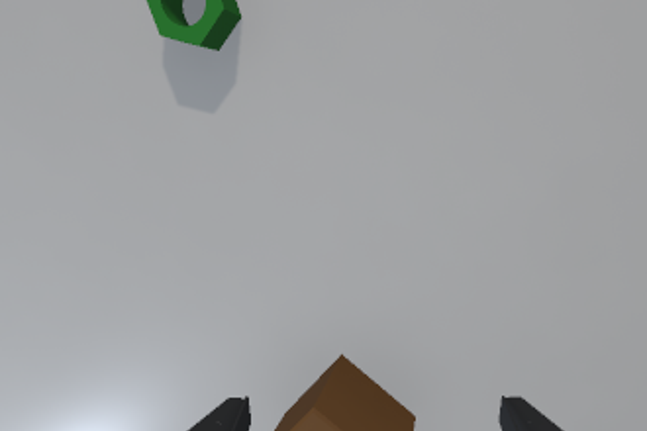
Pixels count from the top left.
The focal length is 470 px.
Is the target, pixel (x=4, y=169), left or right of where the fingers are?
left
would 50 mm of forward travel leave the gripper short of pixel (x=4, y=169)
yes
